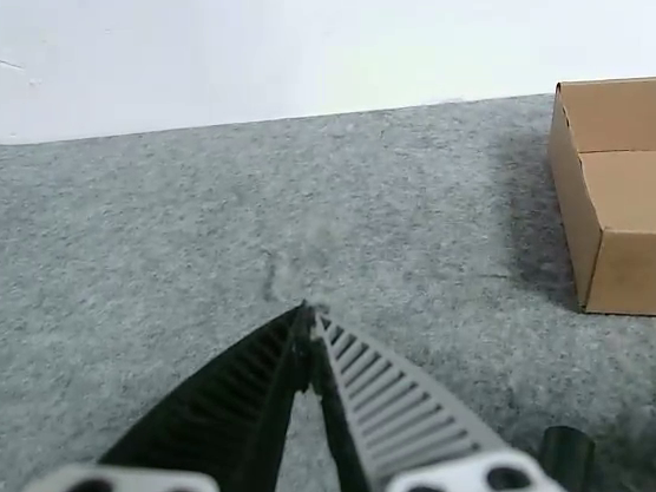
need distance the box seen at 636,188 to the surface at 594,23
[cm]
approx. 15.4 centimeters
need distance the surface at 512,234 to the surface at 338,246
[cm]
approx. 10.1 centimeters
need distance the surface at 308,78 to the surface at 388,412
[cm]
approx. 38.6 centimeters
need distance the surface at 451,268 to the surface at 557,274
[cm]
approx. 5.4 centimeters
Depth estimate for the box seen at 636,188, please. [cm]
approx. 31.3 centimeters
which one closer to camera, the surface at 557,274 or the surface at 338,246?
the surface at 557,274
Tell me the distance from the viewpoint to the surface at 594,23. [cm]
approx. 39.1 centimeters
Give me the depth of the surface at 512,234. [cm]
approx. 30.1 centimeters
